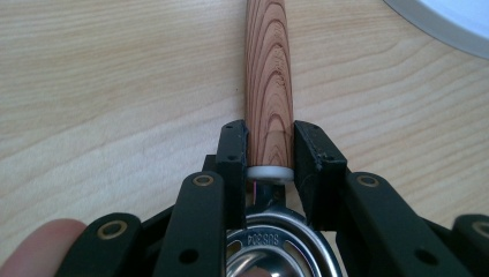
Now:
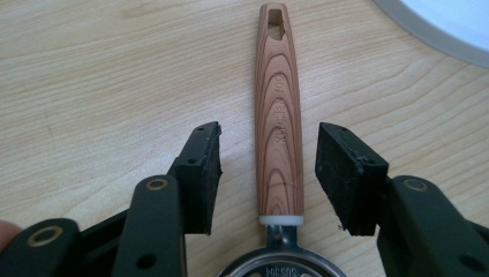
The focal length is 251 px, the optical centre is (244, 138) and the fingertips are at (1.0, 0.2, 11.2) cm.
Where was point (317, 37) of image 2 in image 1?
[305, 6]
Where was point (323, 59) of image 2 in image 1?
[310, 28]
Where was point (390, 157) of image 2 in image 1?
[377, 133]
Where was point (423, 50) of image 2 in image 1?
[411, 31]
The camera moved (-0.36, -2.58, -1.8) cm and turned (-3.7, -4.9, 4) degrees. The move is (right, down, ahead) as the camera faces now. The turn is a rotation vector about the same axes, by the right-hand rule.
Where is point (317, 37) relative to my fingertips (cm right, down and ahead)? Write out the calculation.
In image 1: (305, 6)
Lens distortion: small
With the camera's turn undone = (305, 6) rotated by (3.7, 4.9, -4) degrees = (320, -24)
Disparity in y = -24 - 37 = -61 px
Pixels from centre = -24 - 138 = -162 px
Depth = (focal length * move down - pixels from centre * move ahead) / disparity = (251 * (-2.58) - (-162) * (-1.8)) / (-61) = (-647.58 - 291.6) / (-61) = -939.18 / (-61) = 15.4 cm
Right of the camera = (x - centre x) * depth / focal length = (317 - 244) * 15.4 / 251 = 4.5 cm
Down from the camera = (y - centre y) * depth / focal length = (37 - 138) * 15.4 / 251 = -6.2 cm
From the fingertips = (right, down, depth) - fingertips = (4.5, -6.2, 15.4) - (1.0, 0.2, 11.2) = (3.5, -6.4, 4.2) cm
Between the fingers? no
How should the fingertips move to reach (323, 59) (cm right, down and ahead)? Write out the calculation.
In image 1: (310, 28)
Lens distortion: small
With the camera's turn undone = (310, 28) rotated by (3.7, 4.9, -4) degrees = (327, -1)
Disparity in y = -1 - 59 = -60 px
Pixels from centre = -1 - 138 = -139 px
Depth = (focal length * move down - pixels from centre * move ahead) / disparity = (251 * (-2.58) - (-139) * (-1.8)) / (-60) = (-647.58 - 250.2) / (-60) = -897.78 / (-60) = 15.0 cm
Right of the camera = (x - centre x) * depth / focal length = (323 - 244) * 15.0 / 251 = 4.7 cm
Down from the camera = (y - centre y) * depth / focal length = (59 - 138) * 15.0 / 251 = -4.7 cm
From the fingertips = (right, down, depth) - fingertips = (4.7, -4.7, 15.0) - (1.0, 0.2, 11.2) = (3.7, -4.9, 3.8) cm
Between the fingers? no
